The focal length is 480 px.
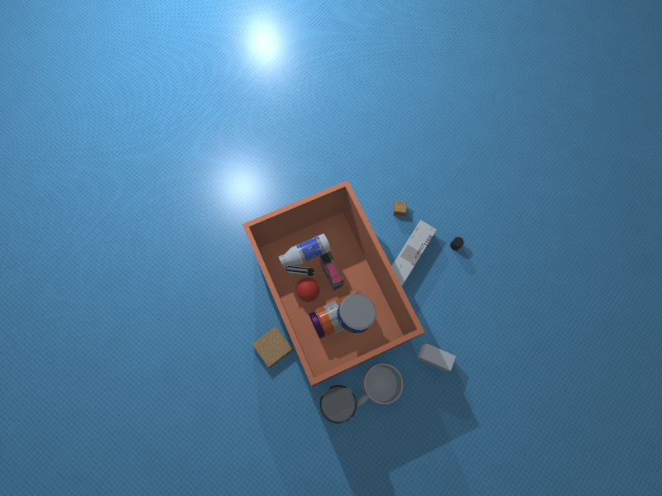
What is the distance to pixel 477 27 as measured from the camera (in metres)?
1.439

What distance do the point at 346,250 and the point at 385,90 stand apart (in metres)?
0.487

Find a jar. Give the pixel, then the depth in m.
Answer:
(338, 404), 0.990 m

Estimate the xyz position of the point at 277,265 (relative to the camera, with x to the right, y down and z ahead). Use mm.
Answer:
(-135, 45, 1221)

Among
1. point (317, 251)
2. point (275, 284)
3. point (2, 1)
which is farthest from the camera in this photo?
point (2, 1)

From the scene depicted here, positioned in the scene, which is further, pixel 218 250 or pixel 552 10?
pixel 552 10

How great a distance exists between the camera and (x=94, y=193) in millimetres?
1273

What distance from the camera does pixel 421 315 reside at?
119.3cm

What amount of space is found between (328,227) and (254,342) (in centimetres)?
34.5

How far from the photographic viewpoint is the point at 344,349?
1.165 meters

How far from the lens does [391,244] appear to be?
1.244 metres

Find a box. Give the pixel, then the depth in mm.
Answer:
[331,270], 1139 mm

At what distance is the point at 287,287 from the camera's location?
3.956 ft

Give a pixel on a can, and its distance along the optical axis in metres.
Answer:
[356, 313], 1.072 metres

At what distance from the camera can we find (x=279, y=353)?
3.729 feet

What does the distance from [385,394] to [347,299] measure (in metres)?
0.251

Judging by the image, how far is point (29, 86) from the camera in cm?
136.2

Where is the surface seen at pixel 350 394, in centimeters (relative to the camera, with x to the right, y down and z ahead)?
(4.0, 30.3, 99.6)

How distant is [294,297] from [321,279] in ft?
0.265

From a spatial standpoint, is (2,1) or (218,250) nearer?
(218,250)
